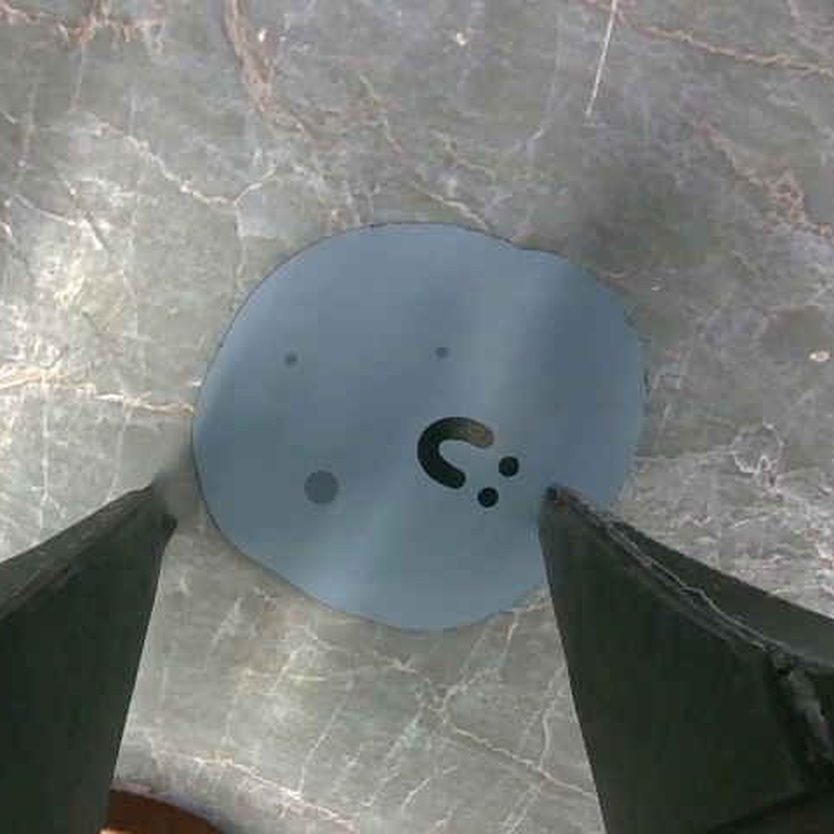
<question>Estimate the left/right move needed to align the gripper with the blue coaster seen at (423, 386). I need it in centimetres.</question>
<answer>right: 1.5</answer>
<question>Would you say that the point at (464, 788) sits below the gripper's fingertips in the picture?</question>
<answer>yes</answer>
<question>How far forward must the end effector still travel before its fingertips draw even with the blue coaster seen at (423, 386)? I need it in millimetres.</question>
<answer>18</answer>
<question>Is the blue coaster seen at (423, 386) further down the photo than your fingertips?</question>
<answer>no</answer>
